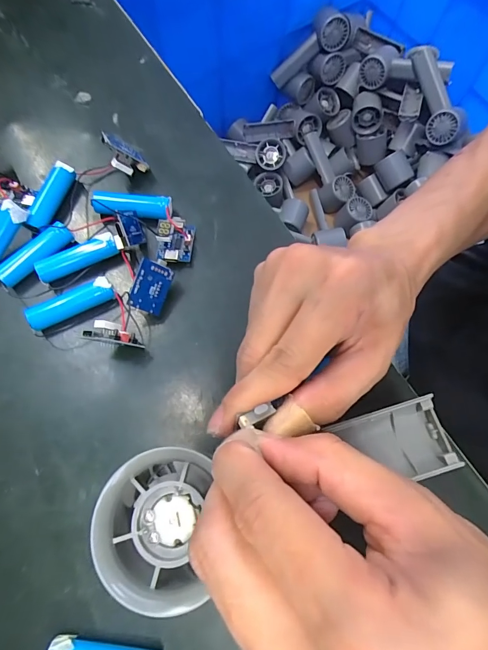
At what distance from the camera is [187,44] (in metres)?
0.583

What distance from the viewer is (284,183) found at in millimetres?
726

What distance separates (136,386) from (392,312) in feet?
0.487

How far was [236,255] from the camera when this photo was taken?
0.246 meters

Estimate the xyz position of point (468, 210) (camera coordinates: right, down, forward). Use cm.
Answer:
(14.5, -7.4, 23.4)

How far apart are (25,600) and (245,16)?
76.6cm

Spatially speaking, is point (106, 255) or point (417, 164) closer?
point (106, 255)

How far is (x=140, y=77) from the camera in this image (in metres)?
0.287

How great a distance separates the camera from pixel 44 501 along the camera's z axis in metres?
0.191

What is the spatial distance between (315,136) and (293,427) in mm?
719

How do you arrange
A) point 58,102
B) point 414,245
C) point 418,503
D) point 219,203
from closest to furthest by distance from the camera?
point 418,503 → point 414,245 → point 219,203 → point 58,102

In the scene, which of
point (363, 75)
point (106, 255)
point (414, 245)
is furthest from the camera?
point (363, 75)

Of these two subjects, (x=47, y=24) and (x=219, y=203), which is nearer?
(x=219, y=203)

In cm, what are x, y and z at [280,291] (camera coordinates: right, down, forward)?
(1.6, -1.5, 15.7)

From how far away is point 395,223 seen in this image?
8.86 inches

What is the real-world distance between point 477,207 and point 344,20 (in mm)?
600

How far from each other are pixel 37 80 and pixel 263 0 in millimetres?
486

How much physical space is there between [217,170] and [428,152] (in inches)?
22.09

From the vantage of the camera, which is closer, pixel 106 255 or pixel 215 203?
pixel 106 255

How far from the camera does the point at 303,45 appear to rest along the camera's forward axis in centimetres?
66.9

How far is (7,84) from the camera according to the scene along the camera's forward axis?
0.933 ft

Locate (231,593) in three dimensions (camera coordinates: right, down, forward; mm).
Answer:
(-3, 71, 96)

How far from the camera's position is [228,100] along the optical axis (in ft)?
2.350
